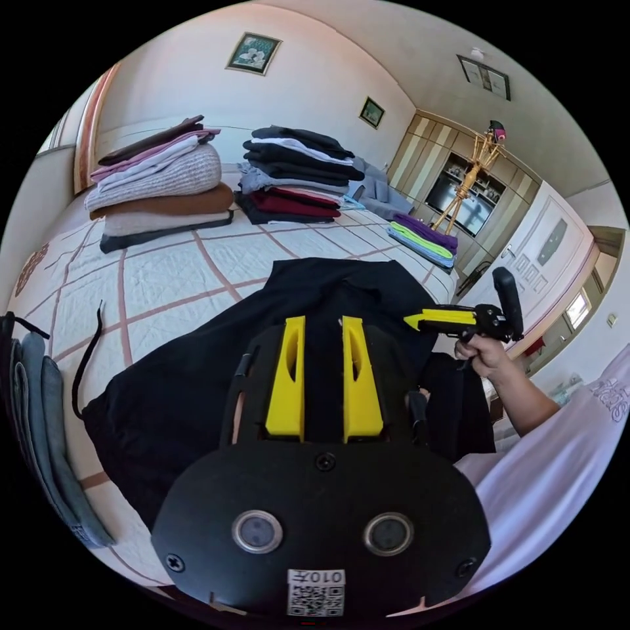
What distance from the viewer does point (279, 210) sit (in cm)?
61.4

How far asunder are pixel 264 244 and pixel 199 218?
0.745 feet

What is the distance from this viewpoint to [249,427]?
61 millimetres

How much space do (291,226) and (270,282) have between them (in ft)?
1.332

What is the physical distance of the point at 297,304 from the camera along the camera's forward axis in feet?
1.100

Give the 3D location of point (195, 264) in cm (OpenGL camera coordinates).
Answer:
(-28.8, 13.4, -36.7)

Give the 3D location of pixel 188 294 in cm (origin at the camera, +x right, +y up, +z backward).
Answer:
(-25.4, 5.4, -31.0)

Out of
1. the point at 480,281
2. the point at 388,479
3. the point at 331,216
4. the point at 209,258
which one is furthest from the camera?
the point at 480,281

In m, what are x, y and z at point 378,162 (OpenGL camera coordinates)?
(1.432, 3.720, -3.203)

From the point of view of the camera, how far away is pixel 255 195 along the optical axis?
601mm

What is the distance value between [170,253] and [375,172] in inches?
173.71

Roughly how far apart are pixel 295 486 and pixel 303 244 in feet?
2.022

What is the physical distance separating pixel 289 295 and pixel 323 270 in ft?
0.447

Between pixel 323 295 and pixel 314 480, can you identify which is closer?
pixel 314 480

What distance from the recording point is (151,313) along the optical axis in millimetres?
256

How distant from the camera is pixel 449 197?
119.77 inches

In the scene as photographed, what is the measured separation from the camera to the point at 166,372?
17.2 cm

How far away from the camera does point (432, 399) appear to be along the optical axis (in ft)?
1.268

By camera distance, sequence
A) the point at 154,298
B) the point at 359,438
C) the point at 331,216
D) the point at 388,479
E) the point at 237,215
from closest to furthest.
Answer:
the point at 388,479 → the point at 359,438 → the point at 154,298 → the point at 237,215 → the point at 331,216

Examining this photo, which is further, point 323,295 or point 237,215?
point 237,215

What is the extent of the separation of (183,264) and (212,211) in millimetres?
222

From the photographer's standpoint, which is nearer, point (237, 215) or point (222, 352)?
point (222, 352)

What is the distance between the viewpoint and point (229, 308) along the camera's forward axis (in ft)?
0.969
